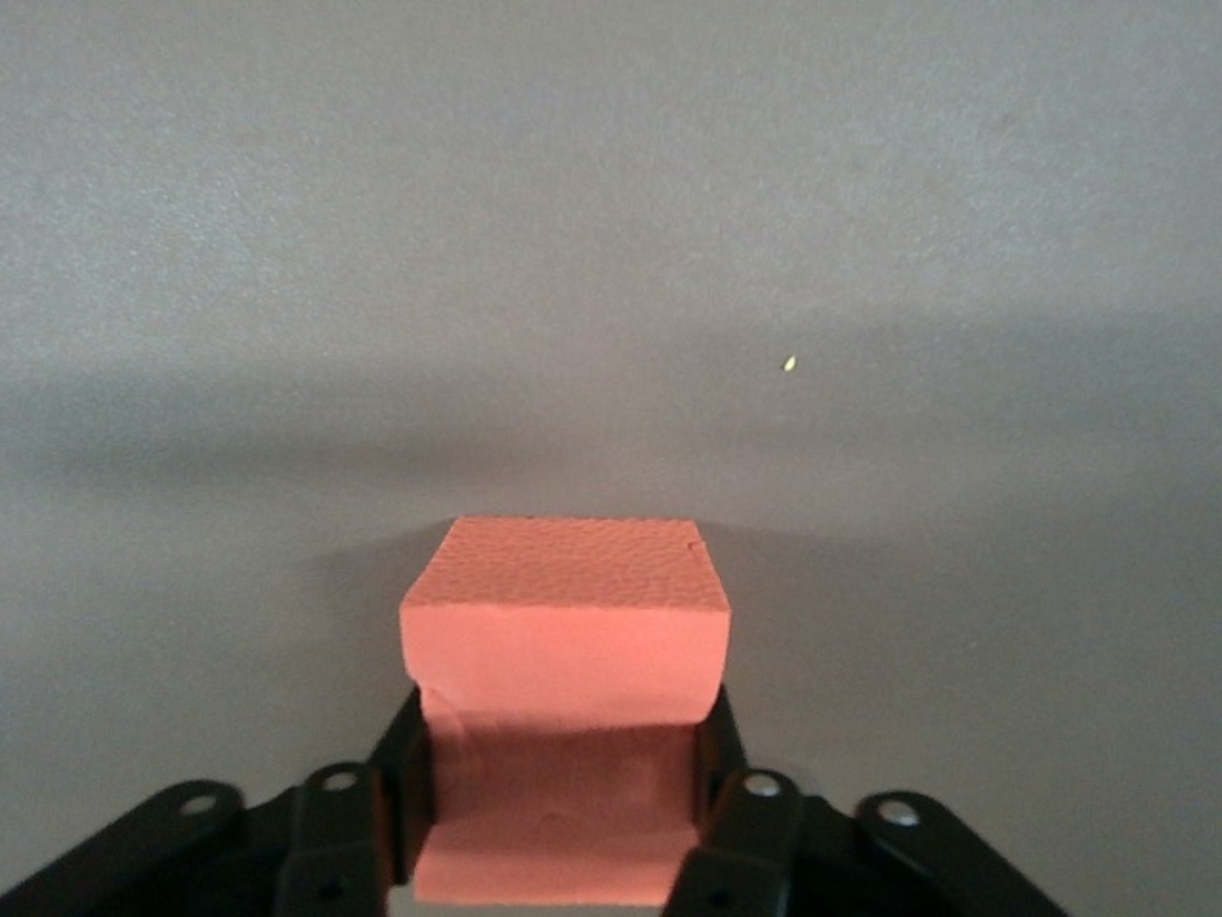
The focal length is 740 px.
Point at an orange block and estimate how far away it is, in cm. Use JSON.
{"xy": [566, 640], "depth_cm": 13.1}
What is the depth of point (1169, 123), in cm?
16.6
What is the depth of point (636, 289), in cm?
17.1
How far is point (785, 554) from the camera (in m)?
0.185
